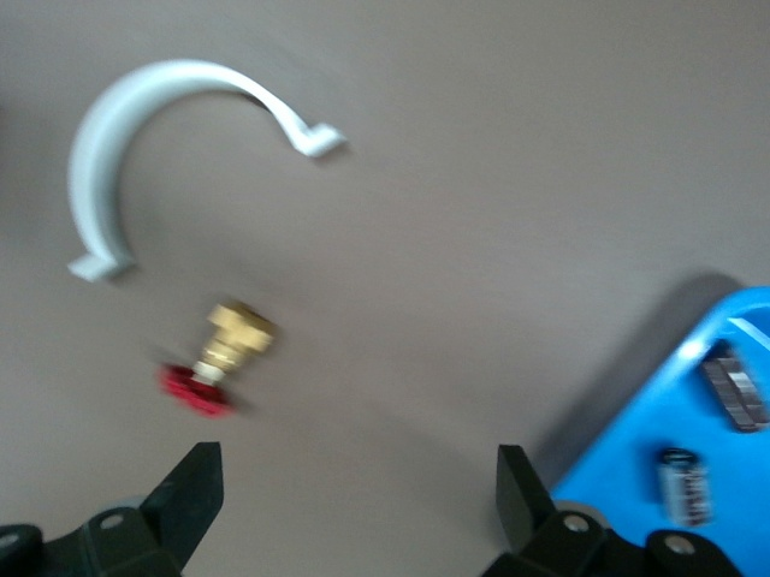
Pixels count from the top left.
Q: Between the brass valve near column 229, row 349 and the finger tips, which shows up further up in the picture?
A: The brass valve near column 229, row 349
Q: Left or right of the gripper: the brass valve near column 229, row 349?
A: Left
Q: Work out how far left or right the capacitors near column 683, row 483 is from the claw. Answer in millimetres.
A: 215 mm to the right
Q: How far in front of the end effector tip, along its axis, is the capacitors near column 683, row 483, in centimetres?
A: Around 15.1 cm
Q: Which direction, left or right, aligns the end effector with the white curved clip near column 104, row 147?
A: Left
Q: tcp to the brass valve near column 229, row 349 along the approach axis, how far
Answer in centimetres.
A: Around 15.0 cm
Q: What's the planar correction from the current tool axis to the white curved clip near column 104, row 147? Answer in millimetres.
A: 180 mm to the left; 147 mm up
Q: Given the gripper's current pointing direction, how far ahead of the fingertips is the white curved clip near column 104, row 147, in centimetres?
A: Around 15.7 cm
